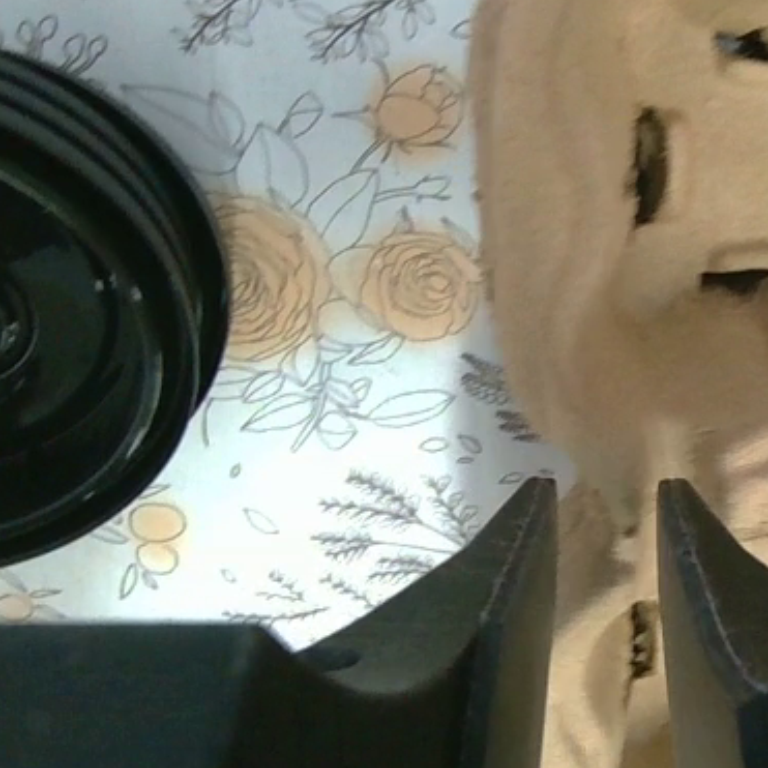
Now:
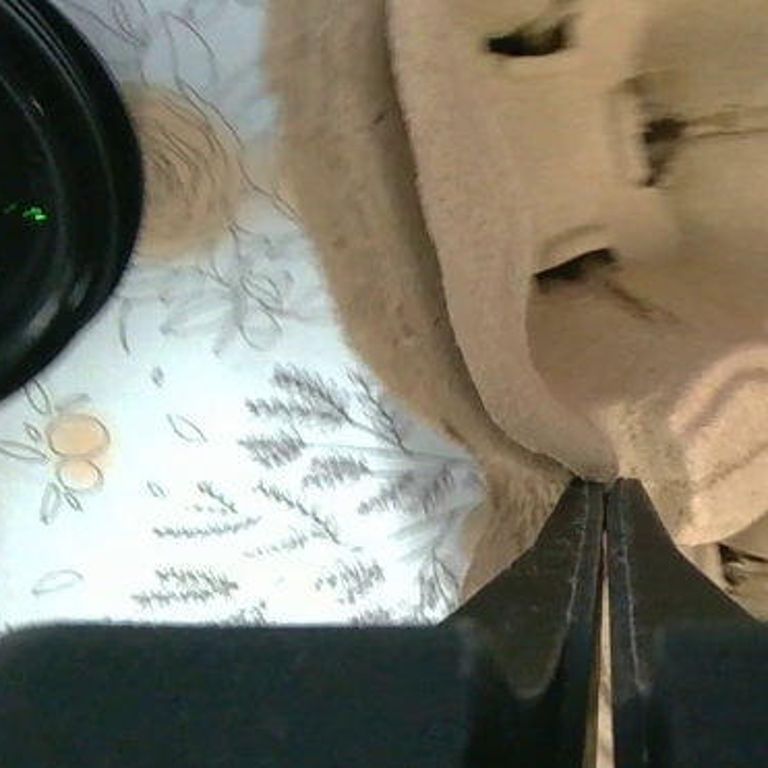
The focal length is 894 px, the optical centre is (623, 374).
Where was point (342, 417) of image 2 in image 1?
[413, 519]
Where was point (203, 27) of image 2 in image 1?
[300, 140]
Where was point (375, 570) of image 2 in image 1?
hidden
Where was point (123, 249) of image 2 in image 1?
[209, 361]
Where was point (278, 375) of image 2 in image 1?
[352, 476]
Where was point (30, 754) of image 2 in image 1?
on the gripper
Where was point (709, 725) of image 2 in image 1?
on the gripper
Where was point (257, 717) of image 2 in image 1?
on the gripper
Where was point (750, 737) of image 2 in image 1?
on the gripper
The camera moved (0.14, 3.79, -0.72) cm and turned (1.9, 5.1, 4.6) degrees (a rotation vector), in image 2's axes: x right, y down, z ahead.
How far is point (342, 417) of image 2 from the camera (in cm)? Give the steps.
Same point in image 1: (413, 519)
Lens distortion: small
Corrected for the turn = (413, 519) rotated by (-1.9, -5.1, -4.6) degrees = (340, 574)
Parallax in y = 574 - 417 = 157 px
Pixels from centre = 574 - 374 = 200 px
Depth = (focal length * move down - pixels from centre * move ahead) / parallax = (894 * 3.79 - 200 * (-0.72)) / 157 = (3388.26 - (-144)) / 157 = 3532.26 / 157 = 22.5 cm
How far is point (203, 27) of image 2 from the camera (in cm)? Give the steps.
Same point in image 1: (300, 140)
Lens distortion: small
Corrected for the turn = (300, 140) rotated by (-1.9, -5.1, -4.6) degrees = (192, 194)
Parallax in y = 194 - 27 = 167 px
Pixels from centre = 194 - 374 = -180 px
Depth = (focal length * move down - pixels from centre * move ahead) / parallax = (894 * 3.79 - (-180) * (-0.72)) / 167 = (3388.26 - 129.6) / 167 = 3258.66 / 167 = 19.5 cm
